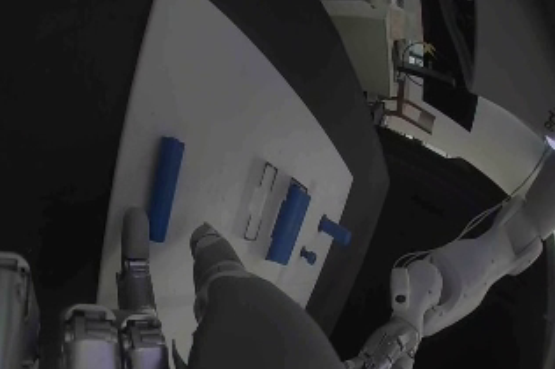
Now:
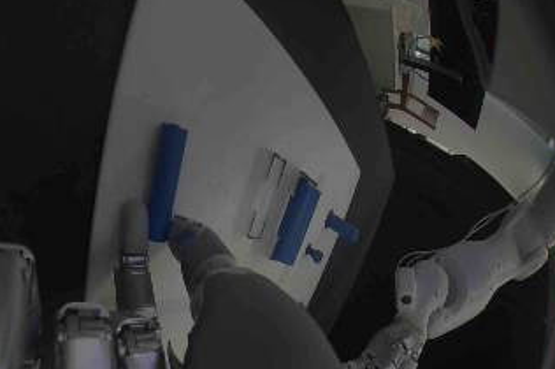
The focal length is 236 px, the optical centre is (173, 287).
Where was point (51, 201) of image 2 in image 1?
[70, 203]
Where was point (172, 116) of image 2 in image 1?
[172, 130]
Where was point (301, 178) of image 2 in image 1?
[292, 184]
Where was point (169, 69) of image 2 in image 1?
[172, 90]
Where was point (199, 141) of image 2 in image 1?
[196, 152]
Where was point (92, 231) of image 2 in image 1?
[105, 230]
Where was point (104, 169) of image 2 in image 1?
[116, 176]
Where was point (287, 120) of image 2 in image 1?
[278, 131]
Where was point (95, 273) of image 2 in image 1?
[107, 269]
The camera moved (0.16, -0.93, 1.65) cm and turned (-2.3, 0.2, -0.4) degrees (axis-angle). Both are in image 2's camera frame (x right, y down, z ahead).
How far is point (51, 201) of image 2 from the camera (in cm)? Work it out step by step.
In image 1: (70, 203)
Lens distortion: too large to triangulate
Depth: about 10.4 cm
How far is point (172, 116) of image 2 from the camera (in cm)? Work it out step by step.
In image 1: (172, 130)
Lens distortion: too large to triangulate
Depth: about 11.4 cm
